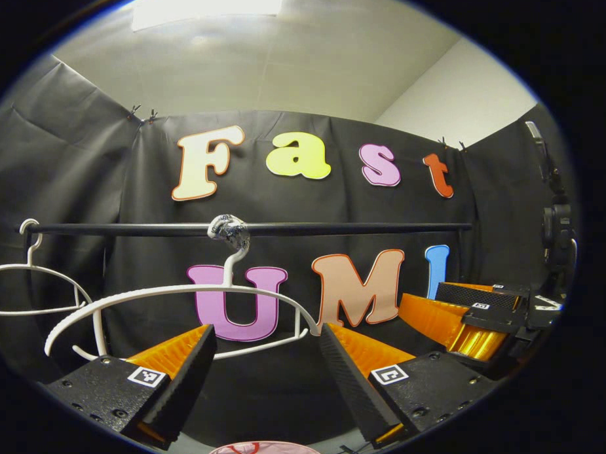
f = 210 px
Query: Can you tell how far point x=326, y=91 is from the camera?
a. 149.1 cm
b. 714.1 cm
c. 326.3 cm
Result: a
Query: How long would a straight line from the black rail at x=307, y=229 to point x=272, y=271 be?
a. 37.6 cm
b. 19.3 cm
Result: a
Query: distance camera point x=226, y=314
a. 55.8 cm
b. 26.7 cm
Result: a
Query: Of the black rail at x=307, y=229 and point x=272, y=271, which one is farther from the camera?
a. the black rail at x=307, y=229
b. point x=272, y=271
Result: b
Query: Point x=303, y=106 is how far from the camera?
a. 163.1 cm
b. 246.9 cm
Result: a
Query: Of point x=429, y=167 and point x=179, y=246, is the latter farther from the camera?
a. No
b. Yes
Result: a
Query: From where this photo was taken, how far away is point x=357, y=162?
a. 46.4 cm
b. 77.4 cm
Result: b
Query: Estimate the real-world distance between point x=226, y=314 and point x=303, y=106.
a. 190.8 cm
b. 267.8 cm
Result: a
